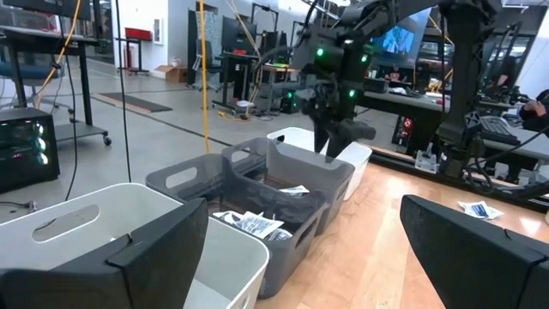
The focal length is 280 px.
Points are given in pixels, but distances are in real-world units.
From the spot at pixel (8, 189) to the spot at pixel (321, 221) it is 194 cm.
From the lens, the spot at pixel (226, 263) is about 26 cm away.
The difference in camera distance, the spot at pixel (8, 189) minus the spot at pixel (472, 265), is 146 cm.
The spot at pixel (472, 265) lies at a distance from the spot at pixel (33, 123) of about 208 cm.
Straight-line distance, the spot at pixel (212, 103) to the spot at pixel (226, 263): 365 cm.
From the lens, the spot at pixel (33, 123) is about 156 cm away.
